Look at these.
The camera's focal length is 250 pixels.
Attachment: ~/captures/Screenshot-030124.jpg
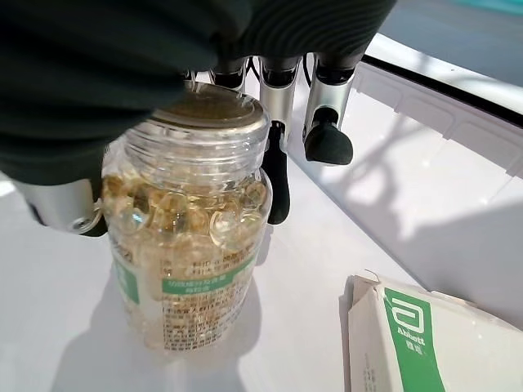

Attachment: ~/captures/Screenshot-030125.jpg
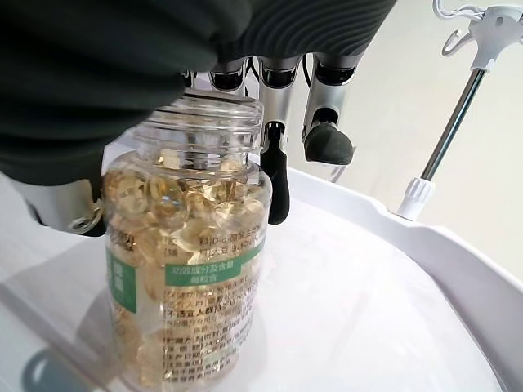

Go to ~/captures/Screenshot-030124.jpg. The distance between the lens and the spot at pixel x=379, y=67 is 170 mm.
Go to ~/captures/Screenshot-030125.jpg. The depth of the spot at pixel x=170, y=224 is 69 mm.
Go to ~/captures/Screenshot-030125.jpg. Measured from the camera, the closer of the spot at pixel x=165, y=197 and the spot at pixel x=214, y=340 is the spot at pixel x=165, y=197.
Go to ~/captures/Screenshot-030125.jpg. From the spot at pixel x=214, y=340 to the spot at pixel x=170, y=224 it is 49 mm.
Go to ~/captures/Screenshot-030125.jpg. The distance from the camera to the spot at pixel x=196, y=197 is 71 mm.
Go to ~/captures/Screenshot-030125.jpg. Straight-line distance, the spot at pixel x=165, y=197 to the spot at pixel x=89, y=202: 25 mm.
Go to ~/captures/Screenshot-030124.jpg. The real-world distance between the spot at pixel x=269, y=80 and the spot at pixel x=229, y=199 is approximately 62 mm.
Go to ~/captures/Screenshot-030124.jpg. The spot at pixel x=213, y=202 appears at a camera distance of 71 mm.
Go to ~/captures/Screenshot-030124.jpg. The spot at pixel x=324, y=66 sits 91 mm from the camera.
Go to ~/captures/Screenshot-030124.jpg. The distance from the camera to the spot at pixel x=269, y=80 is 107 mm.
